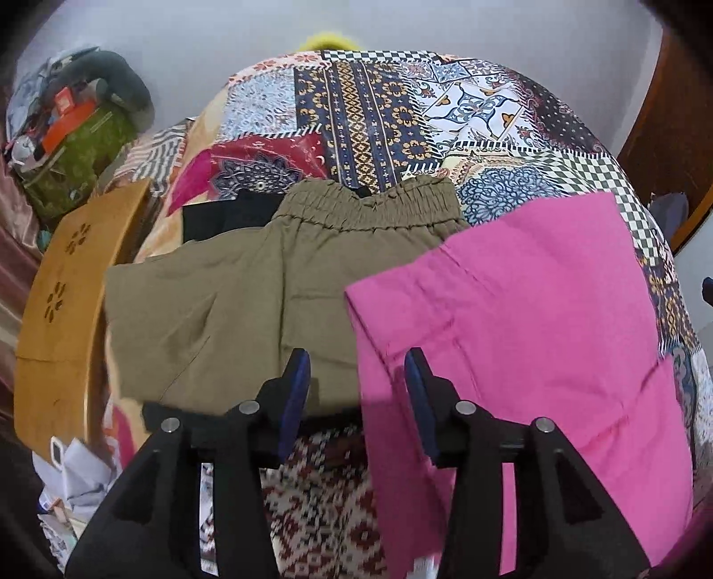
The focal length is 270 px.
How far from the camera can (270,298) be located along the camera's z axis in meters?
0.201

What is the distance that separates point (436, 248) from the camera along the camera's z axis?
189mm

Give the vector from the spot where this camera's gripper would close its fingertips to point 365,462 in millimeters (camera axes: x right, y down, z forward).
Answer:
(5, 86, 30)

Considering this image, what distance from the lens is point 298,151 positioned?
0.321 metres

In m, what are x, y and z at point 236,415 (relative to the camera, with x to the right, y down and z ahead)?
(-0.038, 0.040, 0.072)

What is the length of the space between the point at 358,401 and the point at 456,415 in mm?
104

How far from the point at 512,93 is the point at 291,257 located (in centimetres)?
44.8

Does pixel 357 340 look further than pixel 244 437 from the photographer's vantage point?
Yes

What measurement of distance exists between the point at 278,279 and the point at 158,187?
1.547ft

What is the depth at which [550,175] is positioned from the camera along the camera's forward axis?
0.230 metres

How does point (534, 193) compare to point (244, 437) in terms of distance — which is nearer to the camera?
point (244, 437)

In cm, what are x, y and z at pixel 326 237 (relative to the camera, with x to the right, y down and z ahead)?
(-2.6, -4.1, 22.5)

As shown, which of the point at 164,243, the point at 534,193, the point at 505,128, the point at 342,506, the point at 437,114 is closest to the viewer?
the point at 342,506

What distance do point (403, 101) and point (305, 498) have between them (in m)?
0.499

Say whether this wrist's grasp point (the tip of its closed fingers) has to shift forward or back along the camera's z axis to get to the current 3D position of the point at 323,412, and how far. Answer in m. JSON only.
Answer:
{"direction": "forward", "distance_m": 0.040}

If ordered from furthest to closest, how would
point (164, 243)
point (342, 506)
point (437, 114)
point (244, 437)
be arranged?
point (437, 114)
point (164, 243)
point (342, 506)
point (244, 437)

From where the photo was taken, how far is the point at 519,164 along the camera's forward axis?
256 millimetres

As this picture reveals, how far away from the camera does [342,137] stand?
0.335 metres

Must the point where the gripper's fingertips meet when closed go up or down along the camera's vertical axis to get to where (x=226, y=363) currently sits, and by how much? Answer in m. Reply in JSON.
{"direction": "down", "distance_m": 0.021}

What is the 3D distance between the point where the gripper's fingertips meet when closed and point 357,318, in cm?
5.4

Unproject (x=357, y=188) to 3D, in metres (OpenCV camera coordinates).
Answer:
(-0.001, -0.116, 0.310)

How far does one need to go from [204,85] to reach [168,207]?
1035mm

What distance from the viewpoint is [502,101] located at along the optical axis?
1.044 feet

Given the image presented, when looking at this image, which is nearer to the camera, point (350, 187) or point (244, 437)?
point (244, 437)

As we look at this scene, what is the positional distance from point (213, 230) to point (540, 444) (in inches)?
11.68

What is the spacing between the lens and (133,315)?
17.4 centimetres

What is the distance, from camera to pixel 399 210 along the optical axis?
9.20 inches
